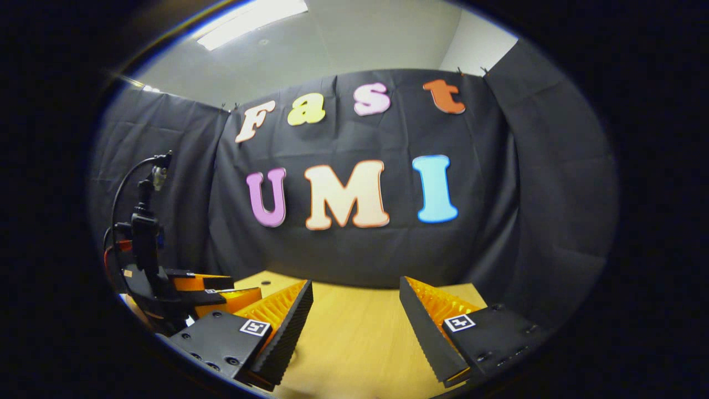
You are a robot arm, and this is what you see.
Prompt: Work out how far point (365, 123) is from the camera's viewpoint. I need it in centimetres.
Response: 78.9cm.

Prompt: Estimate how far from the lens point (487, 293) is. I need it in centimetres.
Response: 60.9cm.

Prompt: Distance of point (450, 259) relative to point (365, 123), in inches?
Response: 32.2in.

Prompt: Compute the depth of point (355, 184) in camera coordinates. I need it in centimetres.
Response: 76.5cm.

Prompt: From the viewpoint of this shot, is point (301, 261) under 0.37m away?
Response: Nope.

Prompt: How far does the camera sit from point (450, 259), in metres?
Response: 0.659m.

